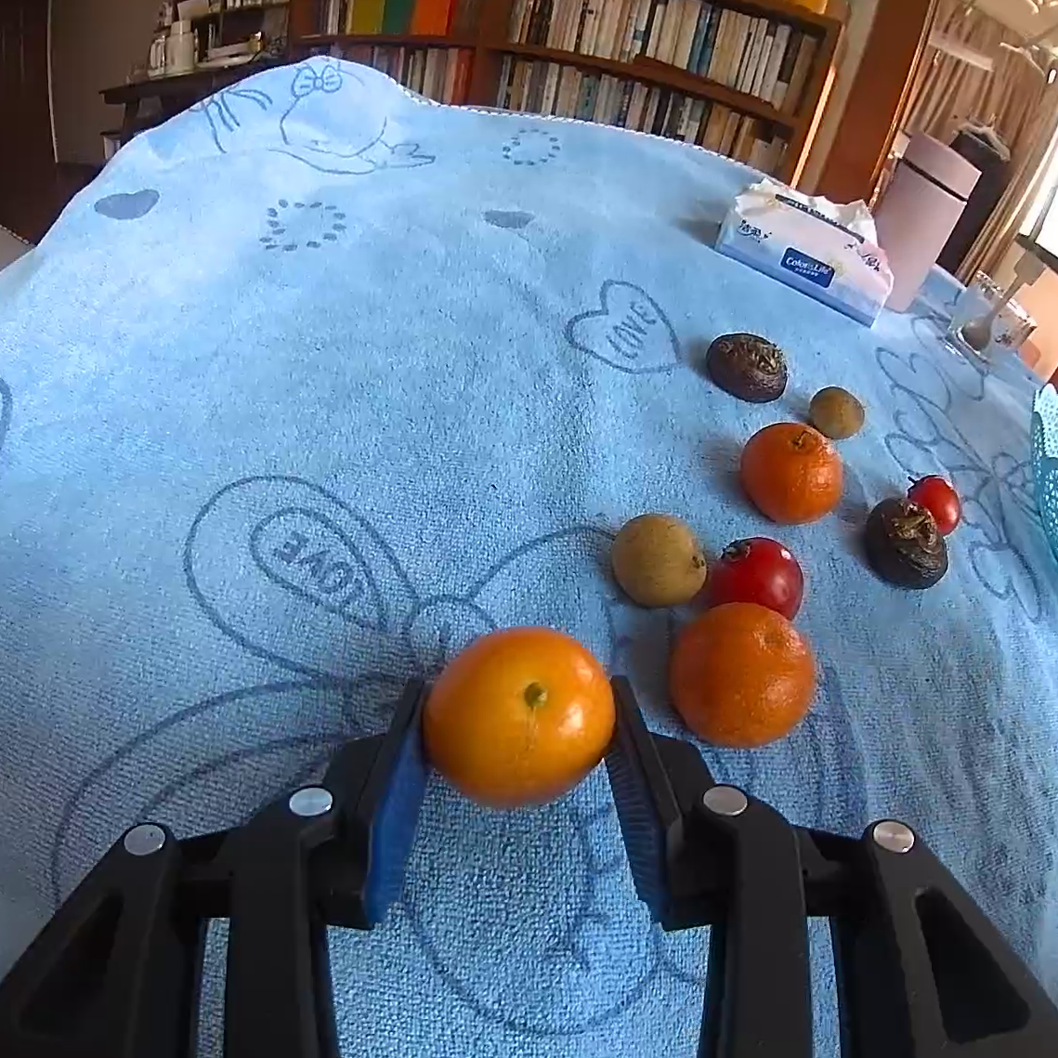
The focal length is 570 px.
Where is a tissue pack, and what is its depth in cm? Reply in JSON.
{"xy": [814, 246], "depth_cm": 31.0}
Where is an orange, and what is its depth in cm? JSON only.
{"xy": [520, 715], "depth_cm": 9.8}
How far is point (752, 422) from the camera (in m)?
0.235
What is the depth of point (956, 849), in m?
0.125
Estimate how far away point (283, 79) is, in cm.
26.8
